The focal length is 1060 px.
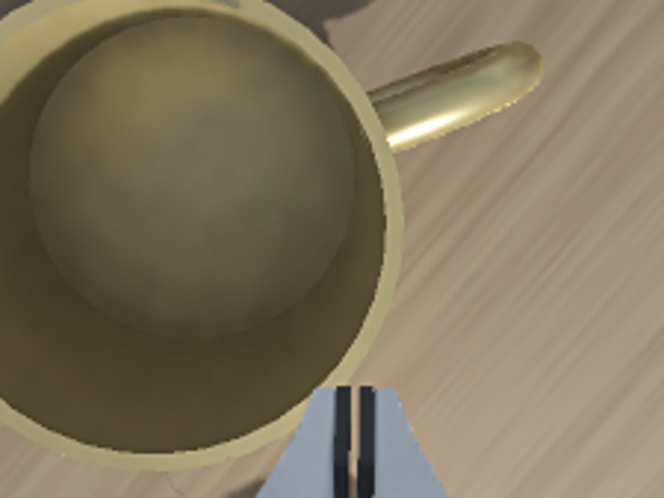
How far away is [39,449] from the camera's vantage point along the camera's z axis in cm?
26.9

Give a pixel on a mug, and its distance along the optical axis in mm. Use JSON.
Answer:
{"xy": [166, 213], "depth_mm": 256}

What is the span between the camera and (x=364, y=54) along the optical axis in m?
0.256

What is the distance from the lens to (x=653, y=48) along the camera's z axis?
0.850 ft

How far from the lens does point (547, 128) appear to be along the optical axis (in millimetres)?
261

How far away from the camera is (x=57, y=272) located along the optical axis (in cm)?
25.5

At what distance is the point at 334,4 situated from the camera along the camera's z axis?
25.4 cm
